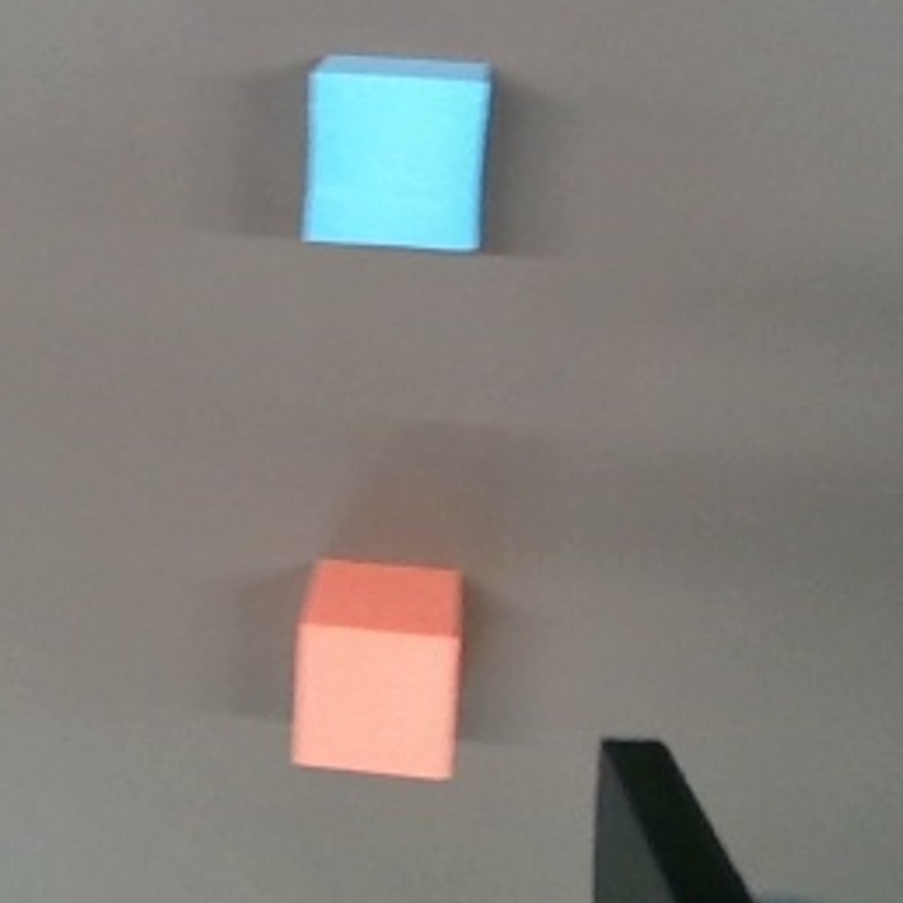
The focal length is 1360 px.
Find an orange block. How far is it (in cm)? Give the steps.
Location: (383, 628)
Edge pixels: (371, 771), (385, 565)
Span in the image = √((385 − 371)² + (771 − 565)²) = 206 px
Real span ≈ 8.2 cm
Distance from the camera = focal length × real span ÷ span in the image = 1360 × 8.2 ÷ 206 = 54.1 cm
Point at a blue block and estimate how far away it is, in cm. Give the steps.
Location: (400, 127)
Edge pixels: (391, 248), (402, 59)
Span in the image = √((402 − 391)² + (248 − 59)²) = 189 px
Real span ≈ 6.7 cm
Distance from the camera = focal length × real span ÷ span in the image = 1360 × 6.7 ÷ 189 = 48.2 cm
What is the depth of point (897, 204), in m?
0.52
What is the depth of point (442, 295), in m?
0.55
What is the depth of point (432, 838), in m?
0.61
